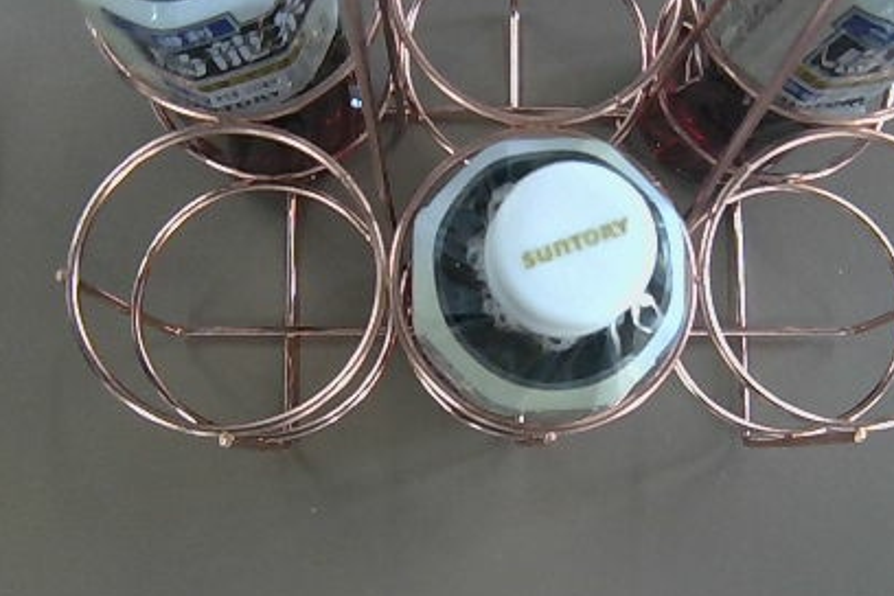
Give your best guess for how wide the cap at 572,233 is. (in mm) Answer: That'd be about 29 millimetres.
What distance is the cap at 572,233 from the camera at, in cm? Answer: That's 18.1 centimetres.
